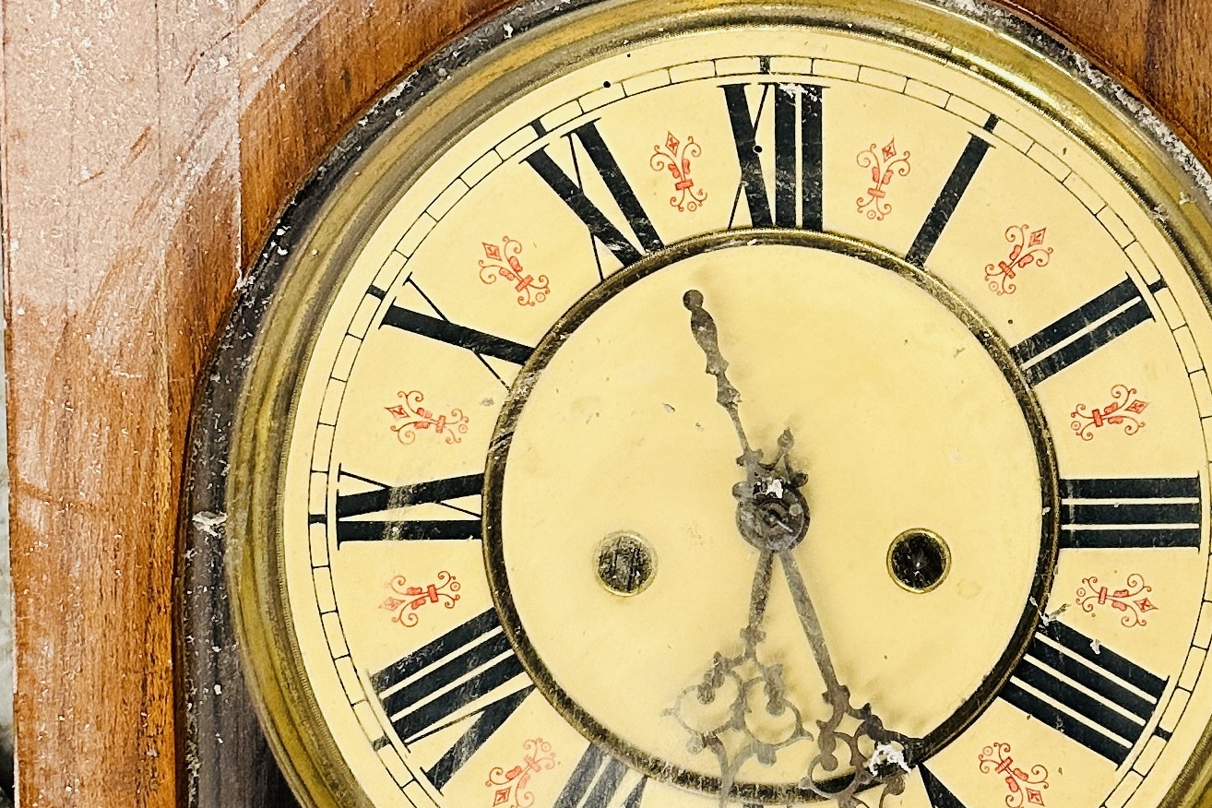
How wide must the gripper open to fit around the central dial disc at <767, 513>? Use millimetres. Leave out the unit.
97
